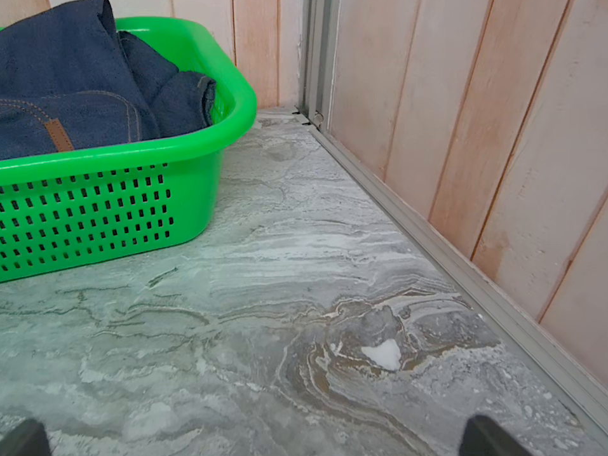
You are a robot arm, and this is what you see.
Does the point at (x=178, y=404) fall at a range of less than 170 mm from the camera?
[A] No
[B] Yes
[A]
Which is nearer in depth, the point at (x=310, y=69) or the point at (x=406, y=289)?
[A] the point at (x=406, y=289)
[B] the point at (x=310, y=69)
[A]
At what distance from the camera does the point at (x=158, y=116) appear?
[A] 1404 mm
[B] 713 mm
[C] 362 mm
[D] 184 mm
[C]
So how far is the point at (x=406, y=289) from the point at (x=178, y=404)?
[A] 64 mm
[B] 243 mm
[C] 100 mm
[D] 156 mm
[D]
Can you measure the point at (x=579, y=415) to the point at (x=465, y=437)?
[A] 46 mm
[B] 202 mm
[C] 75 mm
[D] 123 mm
[B]
